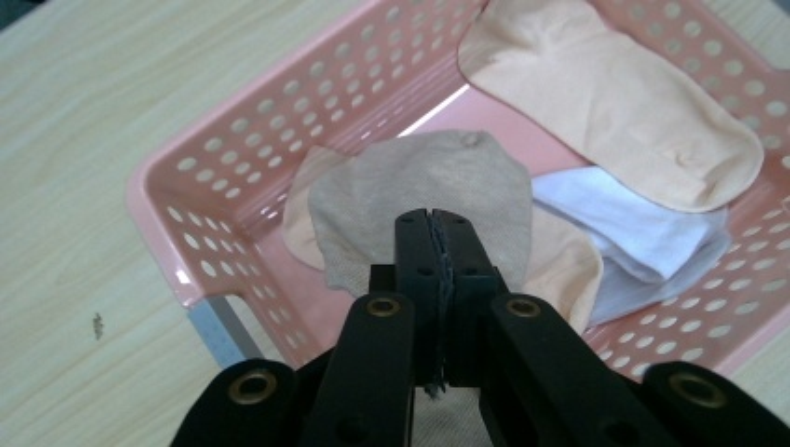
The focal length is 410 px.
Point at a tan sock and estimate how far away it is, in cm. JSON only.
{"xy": [567, 69], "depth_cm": 25.4}
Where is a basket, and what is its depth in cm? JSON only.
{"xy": [354, 88], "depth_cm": 22.8}
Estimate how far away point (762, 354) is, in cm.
22.8
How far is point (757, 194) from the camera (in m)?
0.231
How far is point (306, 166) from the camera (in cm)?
24.1
